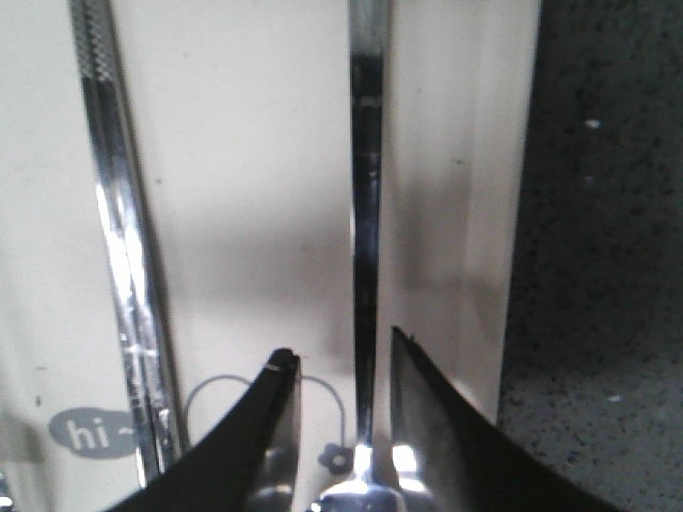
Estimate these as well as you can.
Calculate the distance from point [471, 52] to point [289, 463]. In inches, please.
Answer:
Approx. 3.8 in
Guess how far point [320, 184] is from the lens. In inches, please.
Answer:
Approx. 5.2 in
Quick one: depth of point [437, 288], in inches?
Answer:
Approx. 5.5 in
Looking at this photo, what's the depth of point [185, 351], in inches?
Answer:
Approx. 5.9 in
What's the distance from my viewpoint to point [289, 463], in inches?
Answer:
Approx. 3.9 in
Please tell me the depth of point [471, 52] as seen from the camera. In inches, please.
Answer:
Approx. 4.8 in
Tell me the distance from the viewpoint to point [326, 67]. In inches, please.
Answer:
Approx. 4.9 in
